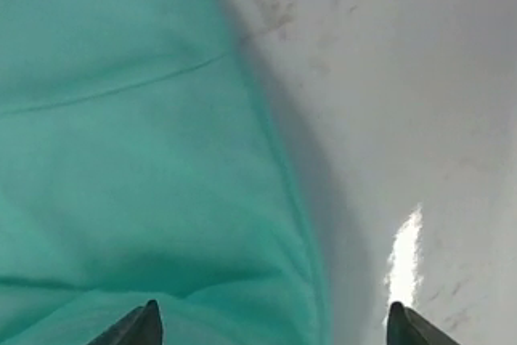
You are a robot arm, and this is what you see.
1. Distance from the end of the fingers to the teal t-shirt at (23, 145), please. [centimetres] Tell me briefly.
14.7 cm away.
